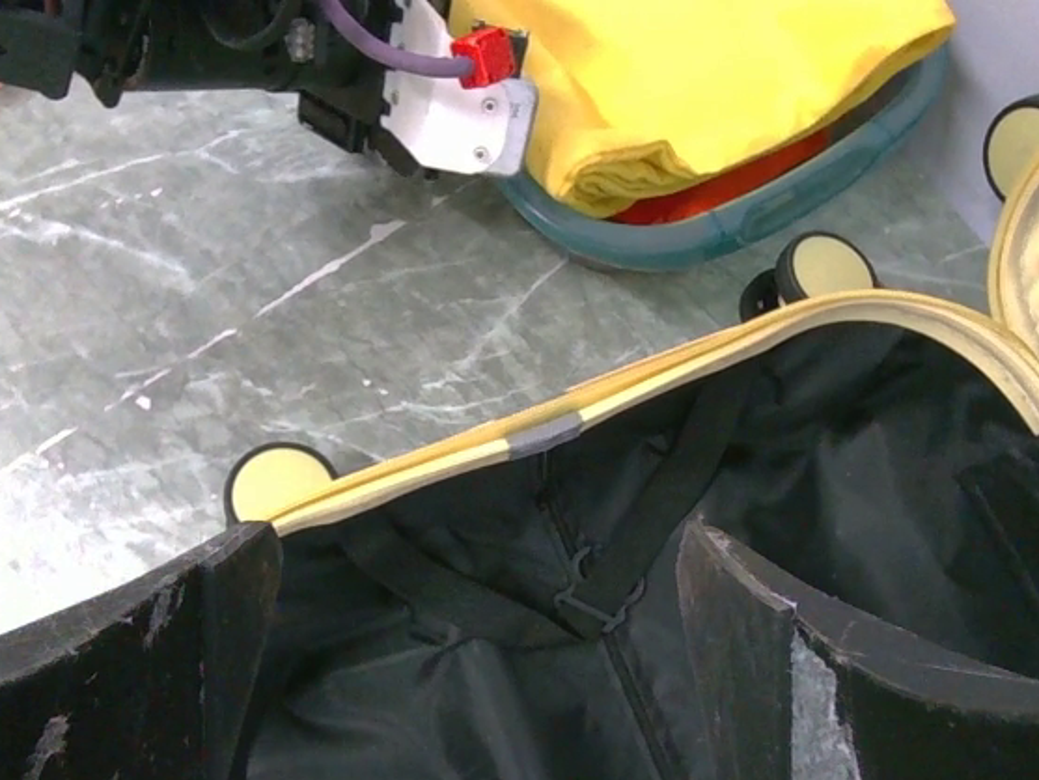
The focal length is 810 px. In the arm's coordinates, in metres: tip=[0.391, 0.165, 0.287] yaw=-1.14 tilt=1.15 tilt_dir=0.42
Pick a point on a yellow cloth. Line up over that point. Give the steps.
Yellow cloth: pixel (683, 83)
Spot straight below the gripper: (492, 623)
Offset right in the picture ~ 0.098 m
Offset up in the picture ~ 0.272 m
Picture right, in the arm's axes = (cos(yaw), sin(yaw)) = (cos(-1.14), sin(-1.14)) = (0.418, -0.909)
Picture up, in the arm's axes = (-sin(yaw), cos(yaw)) = (0.909, 0.418)
Move = offset right * picture right + offset up * picture up = 0.098 * (0.418, -0.909) + 0.272 * (0.909, 0.418) = (0.288, 0.025) m
New position = tip + move = (0.391, 0.165) + (0.288, 0.025) = (0.679, 0.190) m
Length of the move = sqrt(0.288**2 + 0.025**2) = 0.289 m
Lined up before moving (within 0.02 m)? 0.289 >= 0.02, so no
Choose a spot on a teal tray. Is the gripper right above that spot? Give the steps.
Teal tray: pixel (661, 247)
Spot straight below the gripper: (492, 623)
Offset right in the picture ~ 0.080 m
Offset up in the picture ~ 0.171 m
Picture right, in the arm's axes = (cos(yaw), sin(yaw)) = (cos(-1.14), sin(-1.14)) = (0.418, -0.909)
Picture up, in the arm's axes = (-sin(yaw), cos(yaw)) = (0.909, 0.418)
Move = offset right * picture right + offset up * picture up = 0.080 * (0.418, -0.909) + 0.171 * (0.909, 0.418) = (0.189, -0.001) m
New position = tip + move = (0.391, 0.165) + (0.189, -0.001) = (0.580, 0.164) m
Length of the move = sqrt(0.189**2 + (-0.001)**2) = 0.189 m
Lined up (within 0.02 m)? 0.189 >= 0.02, so no
